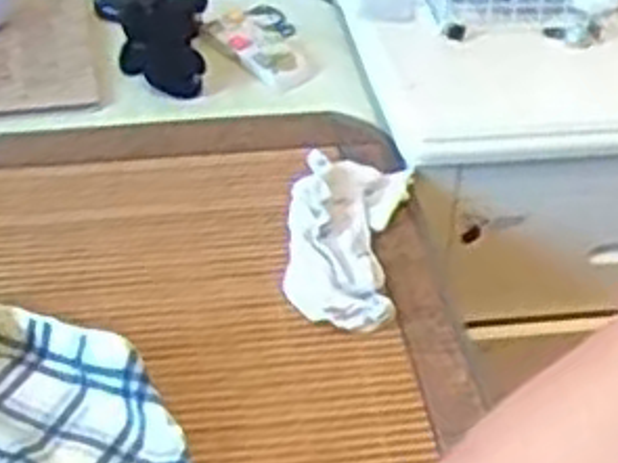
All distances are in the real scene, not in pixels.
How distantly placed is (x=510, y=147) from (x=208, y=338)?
1.119ft

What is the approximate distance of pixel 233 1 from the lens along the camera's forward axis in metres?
1.310

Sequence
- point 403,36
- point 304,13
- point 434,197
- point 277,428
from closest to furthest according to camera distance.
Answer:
point 277,428 → point 434,197 → point 403,36 → point 304,13

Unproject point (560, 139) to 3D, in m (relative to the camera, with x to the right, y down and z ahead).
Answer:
(0.228, -0.084, 1.102)

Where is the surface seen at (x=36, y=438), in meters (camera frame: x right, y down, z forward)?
(-0.184, 0.140, 0.823)

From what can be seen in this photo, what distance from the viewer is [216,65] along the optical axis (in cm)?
119.3

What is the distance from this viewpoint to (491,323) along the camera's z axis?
1.186m

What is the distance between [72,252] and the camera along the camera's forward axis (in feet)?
3.243

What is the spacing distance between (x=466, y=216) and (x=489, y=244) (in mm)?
44

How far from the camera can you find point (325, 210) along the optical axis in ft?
3.288

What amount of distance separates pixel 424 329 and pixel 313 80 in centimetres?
36.0

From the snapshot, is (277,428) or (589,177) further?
(589,177)

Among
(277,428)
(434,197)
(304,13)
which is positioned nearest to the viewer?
(277,428)

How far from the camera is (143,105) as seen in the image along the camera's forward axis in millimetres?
1162

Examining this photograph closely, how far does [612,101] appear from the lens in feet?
3.709

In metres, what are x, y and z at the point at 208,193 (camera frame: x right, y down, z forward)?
(-0.088, -0.033, 1.057)

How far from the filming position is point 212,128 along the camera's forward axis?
1141 mm

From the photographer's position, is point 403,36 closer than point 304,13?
Yes

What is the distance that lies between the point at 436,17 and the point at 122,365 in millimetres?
553

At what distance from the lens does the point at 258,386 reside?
34.77 inches

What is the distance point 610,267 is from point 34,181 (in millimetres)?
559

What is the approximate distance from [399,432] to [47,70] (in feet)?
1.786

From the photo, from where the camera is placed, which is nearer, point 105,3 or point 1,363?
point 1,363
